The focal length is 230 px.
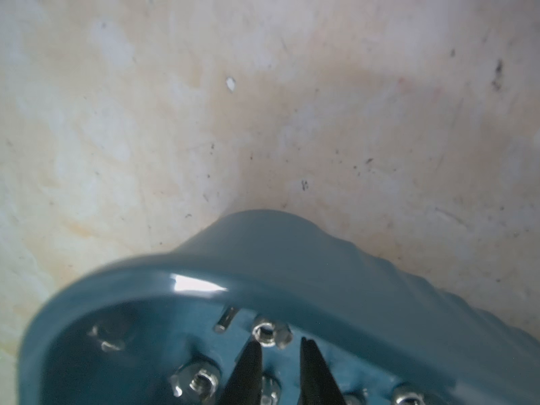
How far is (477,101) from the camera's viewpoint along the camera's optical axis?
0.073 meters

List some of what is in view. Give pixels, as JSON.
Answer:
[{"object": "storage box", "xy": [278, 252]}, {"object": "wing nut", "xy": [270, 332]}, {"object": "short metal pin", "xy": [225, 319]}]

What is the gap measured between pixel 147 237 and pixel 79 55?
3.04 inches

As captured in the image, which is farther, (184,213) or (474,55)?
(184,213)

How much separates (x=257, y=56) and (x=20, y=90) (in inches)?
4.33

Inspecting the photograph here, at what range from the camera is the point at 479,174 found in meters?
0.079

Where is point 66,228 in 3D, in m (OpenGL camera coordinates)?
(-0.111, -0.013, -0.130)

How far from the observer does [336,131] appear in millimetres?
86

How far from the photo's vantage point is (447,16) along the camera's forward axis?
69mm

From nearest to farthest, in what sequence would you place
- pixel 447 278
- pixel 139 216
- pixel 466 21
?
pixel 466 21 → pixel 447 278 → pixel 139 216

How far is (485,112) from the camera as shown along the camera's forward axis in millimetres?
74

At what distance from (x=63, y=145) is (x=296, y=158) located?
0.111m

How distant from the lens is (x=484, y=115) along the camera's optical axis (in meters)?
0.074

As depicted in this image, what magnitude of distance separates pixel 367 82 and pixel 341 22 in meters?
0.020

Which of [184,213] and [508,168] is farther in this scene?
[184,213]

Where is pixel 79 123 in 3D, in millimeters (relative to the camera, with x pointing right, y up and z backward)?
(-85, 33, -108)

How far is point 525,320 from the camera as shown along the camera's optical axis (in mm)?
91

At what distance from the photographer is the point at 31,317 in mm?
163
